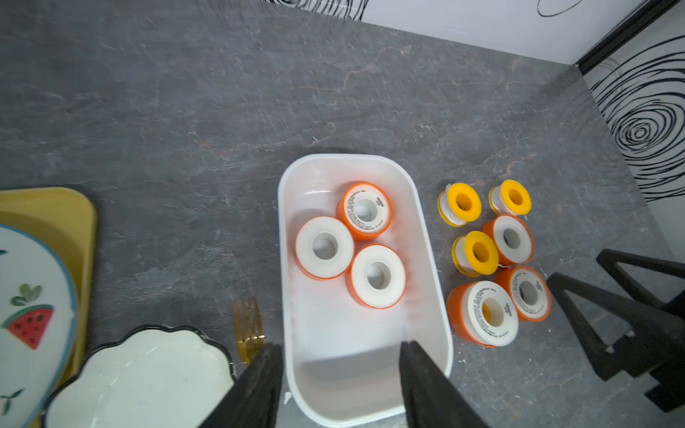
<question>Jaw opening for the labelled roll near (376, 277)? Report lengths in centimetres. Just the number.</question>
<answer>7.1</answer>
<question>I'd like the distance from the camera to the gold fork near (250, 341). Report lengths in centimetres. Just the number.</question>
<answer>25.3</answer>
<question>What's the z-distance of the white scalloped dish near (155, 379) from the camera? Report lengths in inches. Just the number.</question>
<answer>8.7</answer>
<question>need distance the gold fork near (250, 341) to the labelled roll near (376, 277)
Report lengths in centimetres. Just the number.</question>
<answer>15.7</answer>
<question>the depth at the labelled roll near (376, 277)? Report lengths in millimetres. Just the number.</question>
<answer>302</answer>
